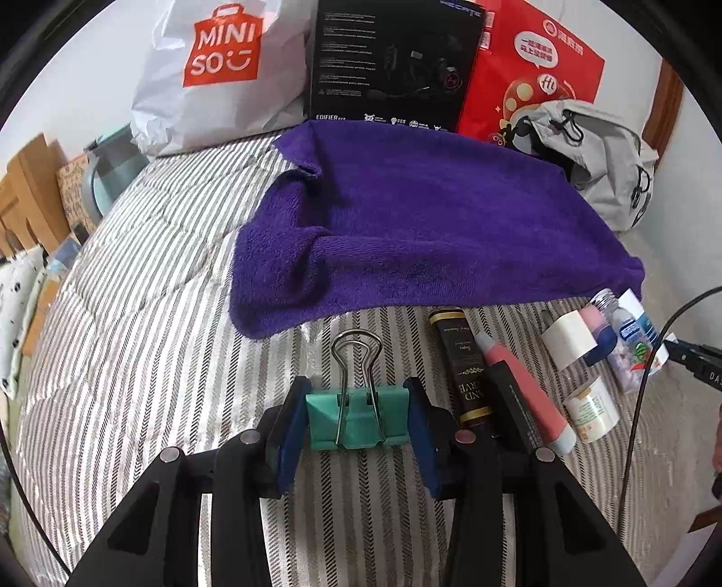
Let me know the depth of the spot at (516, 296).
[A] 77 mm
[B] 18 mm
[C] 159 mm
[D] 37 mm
[C]
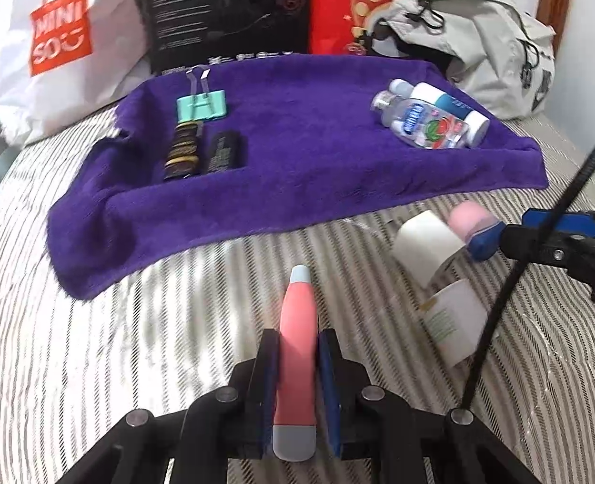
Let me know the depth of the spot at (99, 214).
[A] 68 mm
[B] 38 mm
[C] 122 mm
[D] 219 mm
[C]
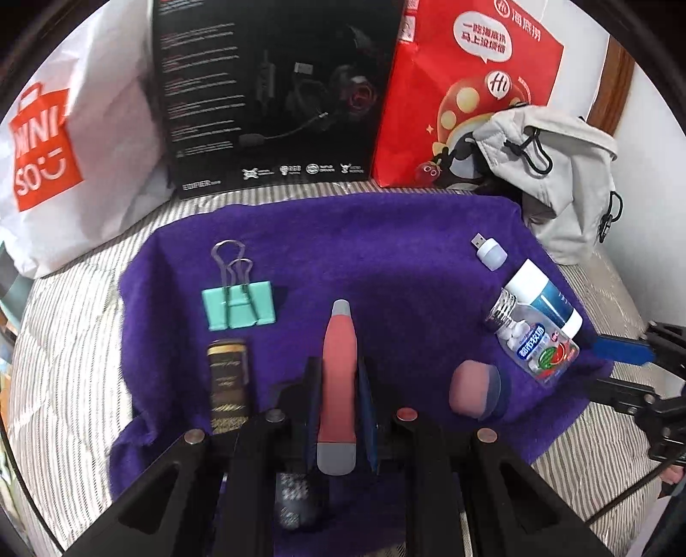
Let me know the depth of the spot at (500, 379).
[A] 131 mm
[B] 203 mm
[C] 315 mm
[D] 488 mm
[A]
